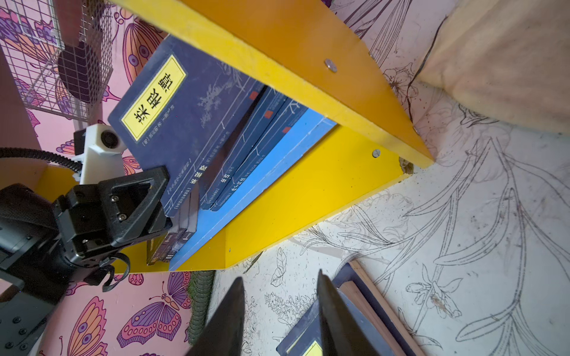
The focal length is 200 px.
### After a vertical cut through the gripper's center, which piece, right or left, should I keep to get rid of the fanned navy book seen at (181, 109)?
right

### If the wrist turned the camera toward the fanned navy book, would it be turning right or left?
left

